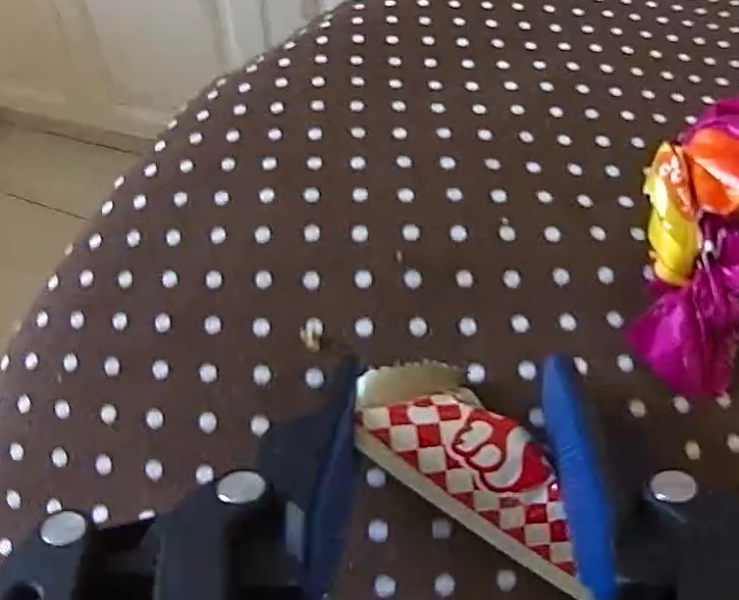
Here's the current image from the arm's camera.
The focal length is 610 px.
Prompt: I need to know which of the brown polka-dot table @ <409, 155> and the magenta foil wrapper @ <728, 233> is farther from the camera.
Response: the brown polka-dot table

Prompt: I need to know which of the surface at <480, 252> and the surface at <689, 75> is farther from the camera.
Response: the surface at <689, 75>

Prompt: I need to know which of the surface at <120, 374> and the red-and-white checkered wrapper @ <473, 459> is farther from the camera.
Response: the surface at <120, 374>

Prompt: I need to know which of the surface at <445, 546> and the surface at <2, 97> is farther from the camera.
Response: the surface at <2, 97>

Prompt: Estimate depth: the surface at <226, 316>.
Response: approximately 139 millimetres

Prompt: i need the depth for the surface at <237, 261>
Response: approximately 146 millimetres

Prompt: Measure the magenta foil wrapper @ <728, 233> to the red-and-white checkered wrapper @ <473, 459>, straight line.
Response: approximately 74 millimetres

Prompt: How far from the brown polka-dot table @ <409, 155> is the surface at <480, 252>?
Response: approximately 36 millimetres

